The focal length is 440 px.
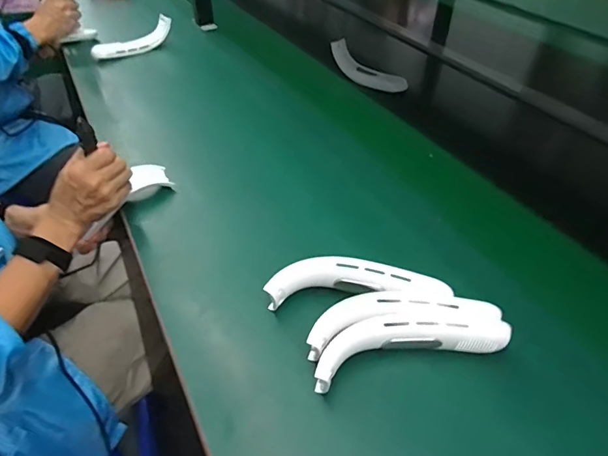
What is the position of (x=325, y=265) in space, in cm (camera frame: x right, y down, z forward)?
(2.4, 4.2, 49.4)

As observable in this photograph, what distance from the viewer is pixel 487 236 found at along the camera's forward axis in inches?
32.94

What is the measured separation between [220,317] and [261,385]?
0.323 ft

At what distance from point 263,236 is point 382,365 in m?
0.263

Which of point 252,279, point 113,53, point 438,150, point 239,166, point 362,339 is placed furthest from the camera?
point 113,53

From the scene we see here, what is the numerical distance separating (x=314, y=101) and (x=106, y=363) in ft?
2.285

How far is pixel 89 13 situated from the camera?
5.186 ft

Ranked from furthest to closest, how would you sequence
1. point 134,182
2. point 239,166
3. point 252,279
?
point 239,166, point 134,182, point 252,279

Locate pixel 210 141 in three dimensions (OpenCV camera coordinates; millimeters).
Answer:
(-179, -165, 839)

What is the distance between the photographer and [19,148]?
3.649 ft

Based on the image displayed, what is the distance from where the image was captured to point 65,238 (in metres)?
0.564

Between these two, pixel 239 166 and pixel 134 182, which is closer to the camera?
pixel 134 182

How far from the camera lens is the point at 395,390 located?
44.4cm

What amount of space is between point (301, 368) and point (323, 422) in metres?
0.056

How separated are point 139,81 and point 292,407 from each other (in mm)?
854

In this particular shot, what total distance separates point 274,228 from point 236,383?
0.889 feet

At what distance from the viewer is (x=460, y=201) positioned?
871mm

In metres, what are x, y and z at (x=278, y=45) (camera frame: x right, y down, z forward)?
(-0.064, -0.466, 1.123)

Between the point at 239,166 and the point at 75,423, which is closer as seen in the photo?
the point at 75,423

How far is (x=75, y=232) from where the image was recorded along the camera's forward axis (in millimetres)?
571

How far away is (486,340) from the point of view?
0.436 meters

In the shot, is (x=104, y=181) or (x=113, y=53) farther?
(x=113, y=53)

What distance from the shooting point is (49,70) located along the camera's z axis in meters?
1.478
